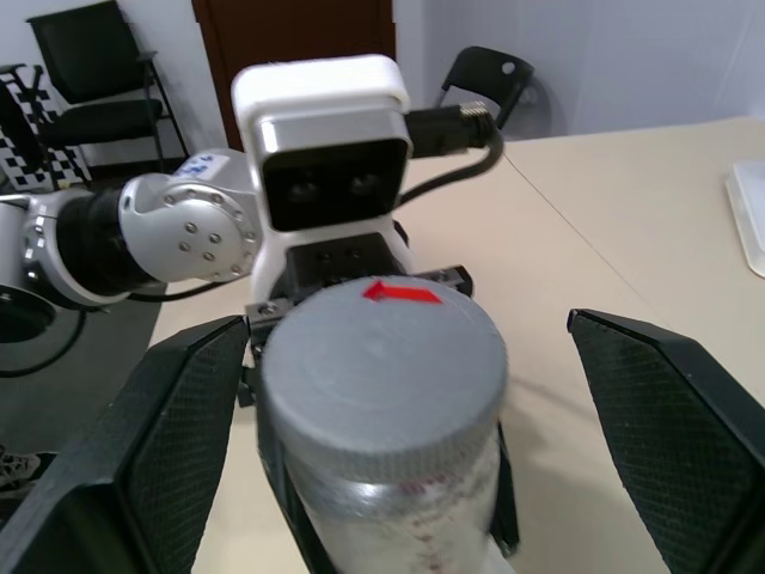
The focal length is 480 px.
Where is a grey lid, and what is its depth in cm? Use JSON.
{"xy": [386, 389], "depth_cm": 7.9}
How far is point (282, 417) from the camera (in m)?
0.080
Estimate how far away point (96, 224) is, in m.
0.238
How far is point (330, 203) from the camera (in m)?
0.149
